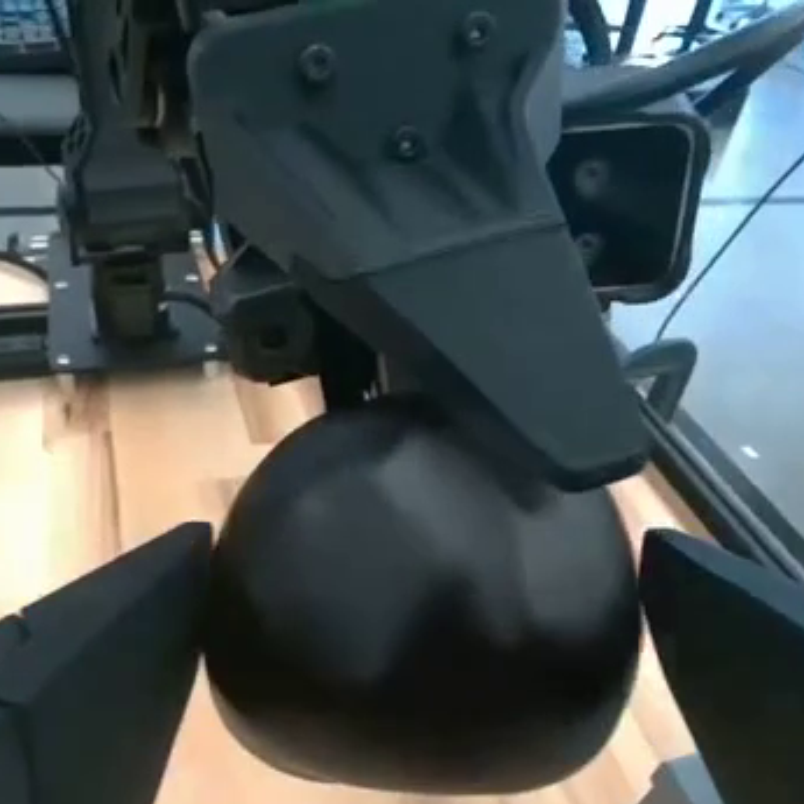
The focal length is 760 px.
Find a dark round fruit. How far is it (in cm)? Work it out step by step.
Pixel: (425, 593)
Opposite edges: (213, 574), (640, 617)
Size in the image = √((640 − 213)² + (617 − 574)²) = 429 px
Actual size ≈ 5.5 cm
Distance from the camera = focal length × actual size ÷ size in the image = 760 × 5.5 ÷ 429 = 9.7 cm
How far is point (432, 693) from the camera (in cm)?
8.9
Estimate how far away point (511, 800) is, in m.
0.366
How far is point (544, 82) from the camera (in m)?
0.114
